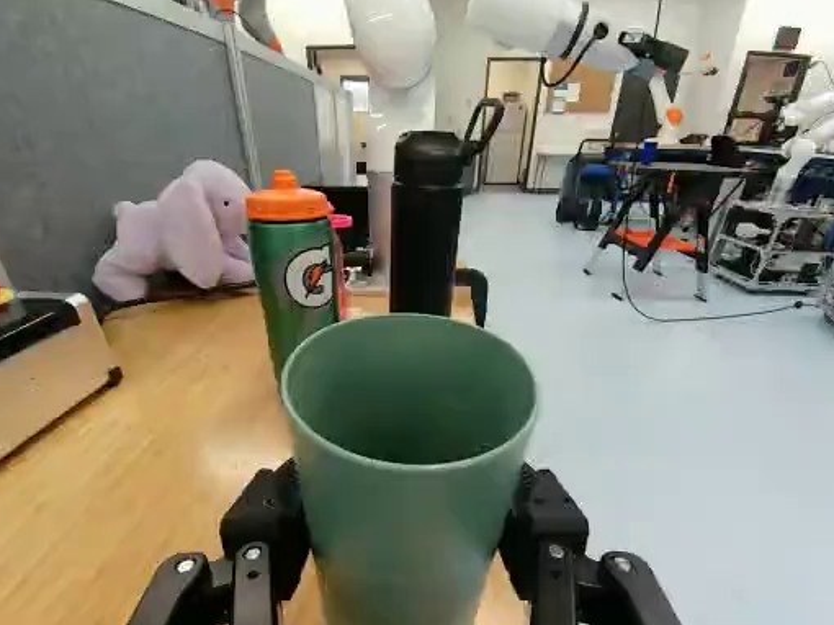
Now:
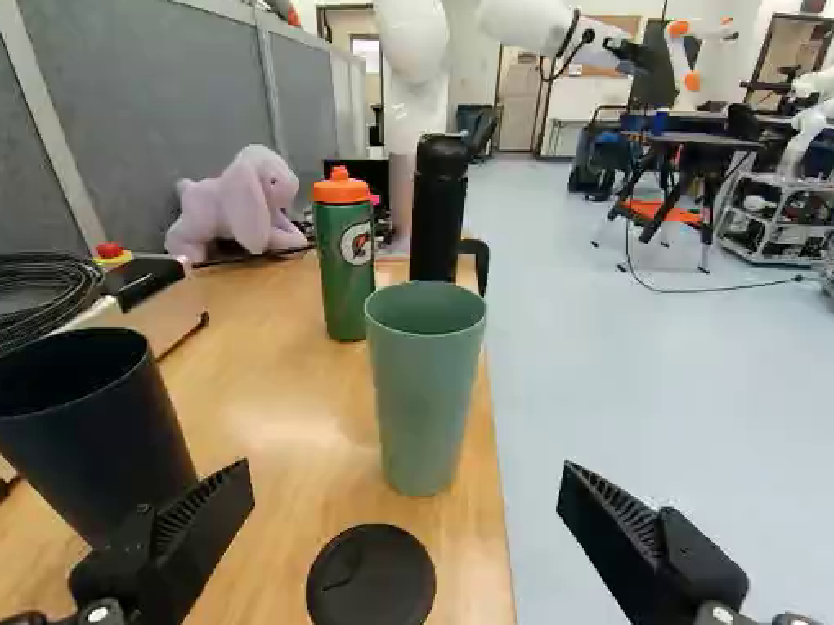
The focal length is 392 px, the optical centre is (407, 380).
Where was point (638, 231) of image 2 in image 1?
[632, 259]
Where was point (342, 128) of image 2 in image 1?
[326, 157]
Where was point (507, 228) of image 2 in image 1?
[499, 257]
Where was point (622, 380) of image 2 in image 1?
[630, 418]
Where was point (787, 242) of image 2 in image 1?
[783, 269]
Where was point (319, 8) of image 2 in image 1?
[309, 49]
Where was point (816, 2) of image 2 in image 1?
[789, 39]
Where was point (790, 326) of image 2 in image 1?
[798, 355]
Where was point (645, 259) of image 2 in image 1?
[640, 287]
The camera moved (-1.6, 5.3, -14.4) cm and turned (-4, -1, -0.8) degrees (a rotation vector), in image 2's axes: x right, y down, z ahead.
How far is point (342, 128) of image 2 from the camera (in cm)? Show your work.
In image 1: (326, 157)
Lens distortion: small
Corrected for the turn = (326, 157) rotated by (4, 1, 0.8) degrees = (333, 119)
Shift in x = 333 − 342 = -9 px, too small to triangulate
Depth ≈ 198.9 cm
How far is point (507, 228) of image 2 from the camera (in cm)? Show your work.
In image 1: (499, 257)
Lens distortion: small
Corrected for the turn = (499, 257) rotated by (4, 1, 0.8) degrees = (511, 227)
Shift in x = 511 − 507 = 4 px, too small to triangulate
Depth ≈ 367.6 cm
